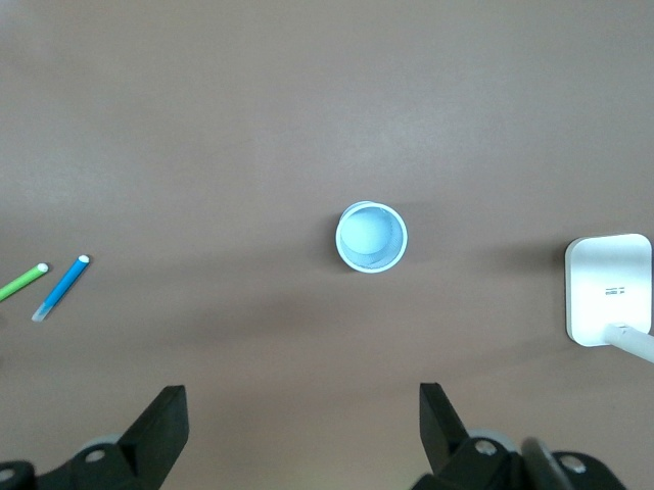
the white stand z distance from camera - 58.3 centimetres
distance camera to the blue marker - 60.3 centimetres
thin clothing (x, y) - no thin clothing in view
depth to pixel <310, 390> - 63.4 centimetres
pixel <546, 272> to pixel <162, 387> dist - 63.1 centimetres
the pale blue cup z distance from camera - 59.1 centimetres
